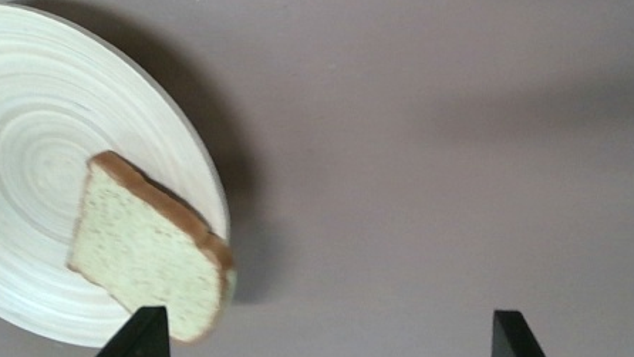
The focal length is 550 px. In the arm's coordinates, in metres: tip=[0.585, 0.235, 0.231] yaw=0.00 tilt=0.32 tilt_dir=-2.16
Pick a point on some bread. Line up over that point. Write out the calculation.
Bread: pixel (142, 243)
Spot straight below the gripper: (412, 86)
Error right in the picture ≈ -0.196 m
Error up in the picture ≈ -0.120 m
Picture right, in the arm's axes = (cos(yaw), sin(yaw)) = (cos(0.00), sin(0.00)) = (1.000, 0.000)
Picture up, in the arm's axes = (-sin(yaw), cos(yaw)) = (0.000, 1.000)
Move = error right × picture right + error up × picture up = -0.196 × (1.000, 0.000) + (-0.120) × (0.000, 1.000) = (-0.196, -0.120) m
Target = tip + move = (0.585, 0.235) + (-0.196, -0.120) = (0.389, 0.115) m
Length of the move = √((-0.196)² + (-0.120)²) = 0.230 m
Lined up before moving (within 0.02 m)? 0.230 ≥ 0.02, so no
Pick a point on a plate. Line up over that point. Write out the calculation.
Plate: pixel (22, 94)
Spot straight below the gripper: (412, 86)
Error right in the picture ≈ -0.291 m
Error up in the picture ≈ -0.015 m
Picture right, in the arm's axes = (cos(yaw), sin(yaw)) = (cos(0.00), sin(0.00)) = (1.000, 0.000)
Picture up, in the arm's axes = (-sin(yaw), cos(yaw)) = (0.000, 1.000)
Move = error right × picture right + error up × picture up = -0.291 × (1.000, 0.000) + (-0.015) × (0.000, 1.000) = (-0.291, -0.015) m
Target = tip + move = (0.585, 0.235) + (-0.291, -0.015) = (0.294, 0.220) m
Length of the move = √((-0.291)² + (-0.015)²) = 0.291 m
Lined up before moving (within 0.02 m)? 0.291 ≥ 0.02, so no
